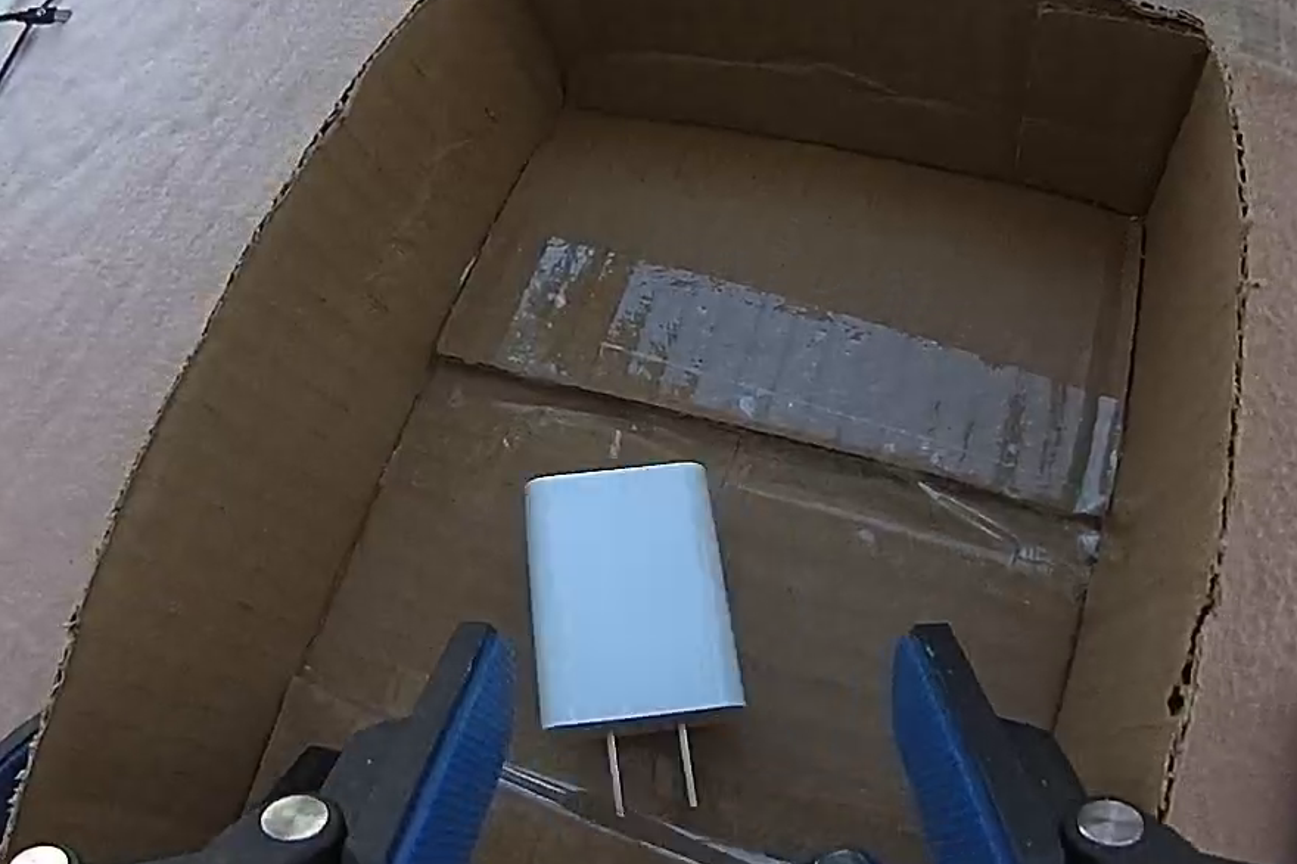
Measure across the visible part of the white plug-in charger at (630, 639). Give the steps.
Real size ≈ 3.5 cm
Edges: (536, 649), (731, 630)
Size in pixels = √((731 − 536)² + (649 − 630)²) = 196 px
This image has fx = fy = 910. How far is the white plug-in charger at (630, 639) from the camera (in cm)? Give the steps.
Depth = focal length × real size ÷ size in pixels = 910 × 3.5 ÷ 196 = 16.2 cm
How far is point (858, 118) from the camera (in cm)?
20.5
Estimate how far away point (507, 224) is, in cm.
22.0
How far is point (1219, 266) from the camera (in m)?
0.13
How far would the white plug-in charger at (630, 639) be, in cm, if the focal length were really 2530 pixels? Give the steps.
Depth = focal length × real size ÷ size in pixels = 2530 × 3.5 ÷ 196 = 45.2 cm
